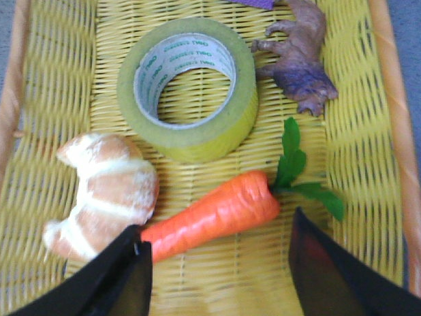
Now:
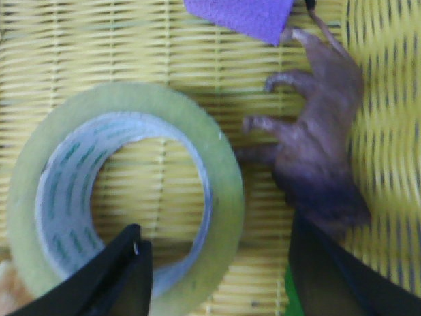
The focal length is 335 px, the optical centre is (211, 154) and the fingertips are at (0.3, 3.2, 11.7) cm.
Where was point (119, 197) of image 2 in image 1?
[174, 107]
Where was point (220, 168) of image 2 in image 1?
[240, 53]
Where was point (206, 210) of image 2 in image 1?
[232, 76]
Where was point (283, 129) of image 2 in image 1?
[277, 44]
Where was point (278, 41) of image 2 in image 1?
[271, 4]
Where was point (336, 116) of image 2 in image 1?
[309, 35]
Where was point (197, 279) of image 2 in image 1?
[229, 110]
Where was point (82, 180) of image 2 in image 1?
[154, 90]
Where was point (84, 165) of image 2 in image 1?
[155, 79]
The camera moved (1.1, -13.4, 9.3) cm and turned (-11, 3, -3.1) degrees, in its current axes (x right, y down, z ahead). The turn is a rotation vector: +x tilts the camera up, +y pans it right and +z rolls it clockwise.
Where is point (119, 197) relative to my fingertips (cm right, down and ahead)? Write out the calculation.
In image 1: (174, 107)
Lens distortion: small
Corrected for the turn = (174, 107) rotated by (11, -3, 3.1) degrees = (158, 36)
Shift in y = 36 - 197 = -161 px
Pixels from centre = 36 - 154 = -118 px
Depth = (focal length * move down - pixels from centre * move ahead) / shift = (335 * (-13.4) - (-118) * 9.3) / (-161) = (-4489 - (-1097.4)) / (-161) = -3391.6 / (-161) = 21.1 cm
Right of the camera = (x - centre x) * depth / focal length = (119 - 211) * 21.1 / 335 = -5.8 cm
Down from the camera = (y - centre y) * depth / focal length = (197 - 154) * 21.1 / 335 = 2.7 cm
From the fingertips = (right, down, depth) - fingertips = (-5.8, 2.7, 21.1) - (0.3, 3.2, 11.7) = (-6.1, -0.5, 9.4) cm
Would closing now pinch that exact spot? no
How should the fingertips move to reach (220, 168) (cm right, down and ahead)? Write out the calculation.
In image 1: (240, 53)
Lens distortion: small
Corrected for the turn = (240, 53) rotated by (11, -3, 3.1) degrees = (232, -20)
Shift in y = -20 - 168 = -188 px
Pixels from centre = -20 - 154 = -174 px
Depth = (focal length * move down - pixels from centre * move ahead) / shift = (335 * (-13.4) - (-174) * 9.3) / (-188) = (-4489 - (-1618.2)) / (-188) = -2870.8 / (-188) = 15.3 cm
Right of the camera = (x - centre x) * depth / focal length = (220 - 211) * 15.3 / 335 = 0.4 cm
Down from the camera = (y - centre y) * depth / focal length = (168 - 154) * 15.3 / 335 = 0.6 cm
From the fingertips = (right, down, depth) - fingertips = (0.4, 0.6, 15.3) - (0.3, 3.2, 11.7) = (0.1, -2.6, 3.6) cm
Would closing now pinch that exact spot? no
